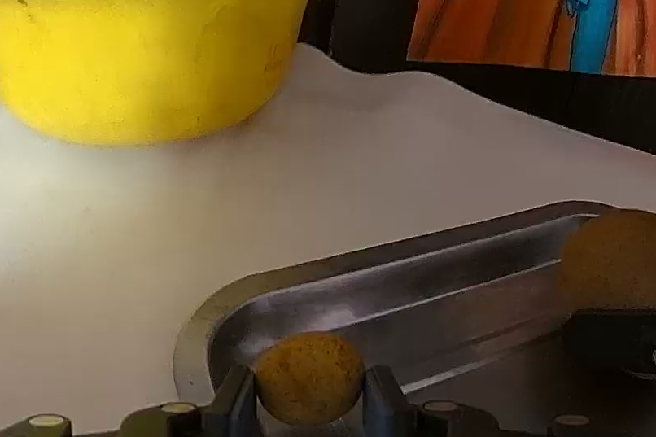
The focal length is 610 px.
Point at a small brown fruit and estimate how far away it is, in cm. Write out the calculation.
Location: (309, 378)
Edge pixels: (309, 333), (309, 424)
Apparent span = 424 - 333 = 91 px
Actual span ~ 2.4 cm
Depth = focal length * actual span / apparent span = 610 * 2.4 / 91 = 16.1 cm
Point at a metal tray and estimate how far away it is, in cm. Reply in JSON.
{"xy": [458, 309], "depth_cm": 21.8}
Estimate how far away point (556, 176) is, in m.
0.316
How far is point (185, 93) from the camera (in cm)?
25.8
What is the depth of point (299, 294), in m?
0.207
